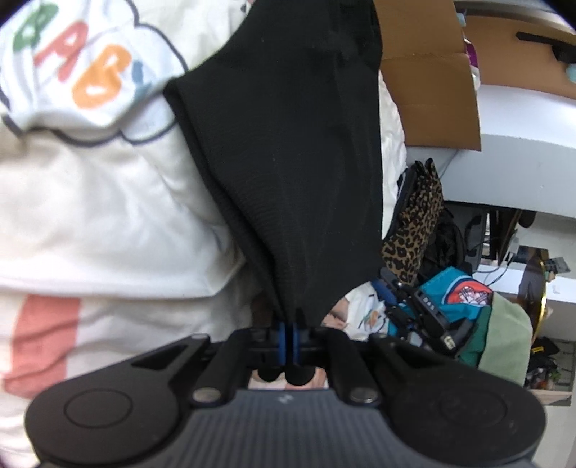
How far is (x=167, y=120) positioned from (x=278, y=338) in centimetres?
14.2

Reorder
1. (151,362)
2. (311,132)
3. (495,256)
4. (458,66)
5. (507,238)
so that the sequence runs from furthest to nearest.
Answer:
(495,256) > (507,238) > (458,66) > (311,132) > (151,362)

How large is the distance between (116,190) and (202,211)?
64 millimetres

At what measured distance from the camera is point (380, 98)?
1.280 feet

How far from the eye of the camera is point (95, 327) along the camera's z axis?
11.9 centimetres

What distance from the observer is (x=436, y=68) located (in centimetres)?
38.9

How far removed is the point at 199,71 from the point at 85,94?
8.0 centimetres

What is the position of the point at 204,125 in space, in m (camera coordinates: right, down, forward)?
(-0.051, -0.080, 0.145)

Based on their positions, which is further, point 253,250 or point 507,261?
point 507,261

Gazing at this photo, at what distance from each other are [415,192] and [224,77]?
479mm

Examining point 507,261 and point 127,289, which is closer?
point 127,289

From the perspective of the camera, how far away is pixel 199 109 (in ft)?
0.465

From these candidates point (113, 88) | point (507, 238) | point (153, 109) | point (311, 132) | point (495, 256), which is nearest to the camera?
point (113, 88)

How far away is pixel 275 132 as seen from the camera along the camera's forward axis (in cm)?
19.2

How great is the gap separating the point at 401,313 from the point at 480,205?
44.6 cm

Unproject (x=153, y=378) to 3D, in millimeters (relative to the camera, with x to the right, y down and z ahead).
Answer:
(-37, 35, 62)

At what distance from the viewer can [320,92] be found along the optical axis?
233mm

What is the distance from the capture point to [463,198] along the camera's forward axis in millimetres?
625

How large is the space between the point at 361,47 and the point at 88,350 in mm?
452

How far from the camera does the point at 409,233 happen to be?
0.464 m

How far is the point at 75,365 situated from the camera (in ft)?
0.354

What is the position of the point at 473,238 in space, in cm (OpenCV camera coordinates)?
(70.0, -6.1, 81.4)

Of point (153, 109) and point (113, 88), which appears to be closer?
point (113, 88)
